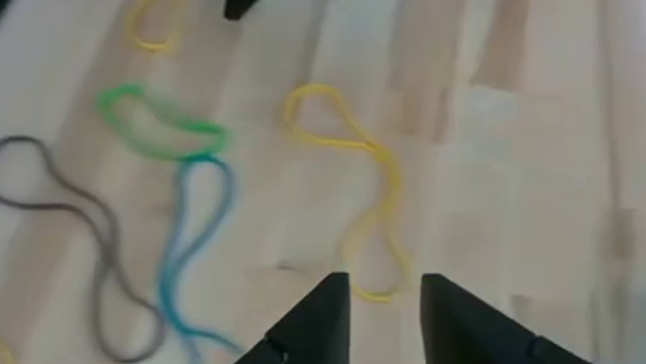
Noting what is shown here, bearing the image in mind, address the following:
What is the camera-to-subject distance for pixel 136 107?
0.948 ft

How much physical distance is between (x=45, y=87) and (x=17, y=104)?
0.017 metres

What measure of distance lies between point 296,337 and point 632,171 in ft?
0.935

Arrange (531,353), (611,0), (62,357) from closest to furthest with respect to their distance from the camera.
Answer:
1. (531,353)
2. (62,357)
3. (611,0)

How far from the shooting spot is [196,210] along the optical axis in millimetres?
262

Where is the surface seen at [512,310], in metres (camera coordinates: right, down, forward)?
(0.096, 0.065, 0.246)

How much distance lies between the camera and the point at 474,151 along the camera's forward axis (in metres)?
0.287

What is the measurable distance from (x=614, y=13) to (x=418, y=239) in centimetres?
22.8

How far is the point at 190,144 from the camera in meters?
0.280

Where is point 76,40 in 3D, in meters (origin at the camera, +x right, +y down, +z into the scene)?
(-0.145, -0.083, 0.308)

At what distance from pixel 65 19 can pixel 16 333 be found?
187 mm

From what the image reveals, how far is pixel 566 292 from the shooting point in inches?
9.88

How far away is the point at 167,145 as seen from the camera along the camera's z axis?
0.916 feet

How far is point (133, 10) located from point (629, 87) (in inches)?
12.46

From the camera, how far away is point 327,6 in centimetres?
33.1

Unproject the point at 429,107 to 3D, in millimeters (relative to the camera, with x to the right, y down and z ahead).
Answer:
(64, -44, 300)

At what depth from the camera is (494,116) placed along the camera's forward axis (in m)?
0.299

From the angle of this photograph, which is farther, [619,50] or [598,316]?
[619,50]

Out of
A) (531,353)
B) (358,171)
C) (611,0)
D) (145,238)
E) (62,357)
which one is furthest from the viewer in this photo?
(611,0)

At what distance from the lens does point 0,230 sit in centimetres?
25.3

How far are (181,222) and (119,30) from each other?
13.4 cm

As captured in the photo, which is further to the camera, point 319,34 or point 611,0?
point 611,0
